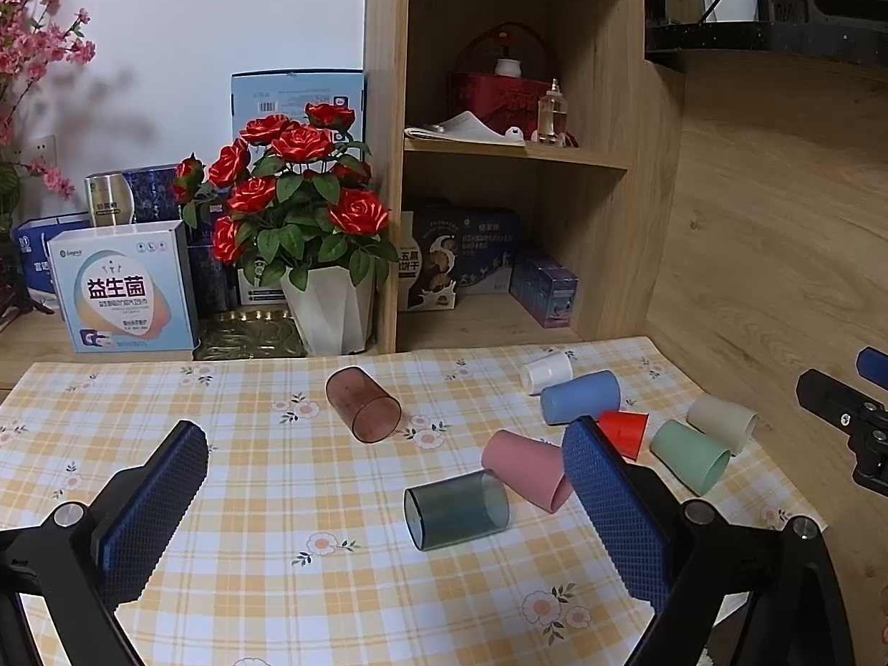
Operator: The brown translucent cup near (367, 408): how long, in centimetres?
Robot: 10.9 cm.
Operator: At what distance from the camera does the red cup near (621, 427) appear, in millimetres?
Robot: 494 mm.
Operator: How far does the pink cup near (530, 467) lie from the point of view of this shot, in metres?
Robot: 0.432 m.
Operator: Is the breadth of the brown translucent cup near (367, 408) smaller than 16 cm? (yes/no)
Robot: Yes.
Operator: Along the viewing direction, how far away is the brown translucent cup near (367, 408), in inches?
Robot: 20.6 in.
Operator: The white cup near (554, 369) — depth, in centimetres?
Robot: 61.8 cm.
